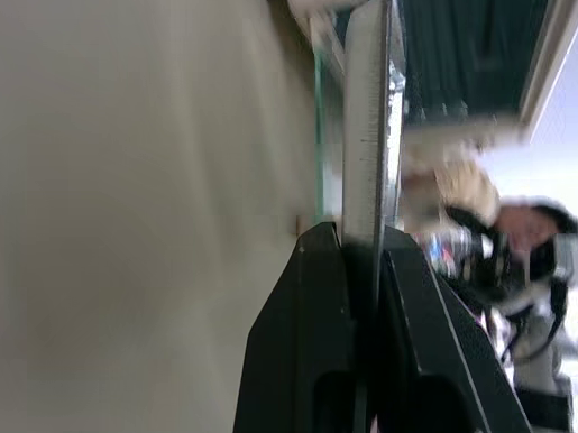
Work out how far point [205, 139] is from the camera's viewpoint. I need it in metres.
0.182 m.
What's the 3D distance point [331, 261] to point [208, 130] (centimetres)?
12.6 cm.
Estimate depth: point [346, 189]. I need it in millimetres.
71 mm.
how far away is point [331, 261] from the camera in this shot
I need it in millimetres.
71 mm.
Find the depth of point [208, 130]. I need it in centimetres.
18.3 cm.
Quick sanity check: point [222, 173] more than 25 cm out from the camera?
No.
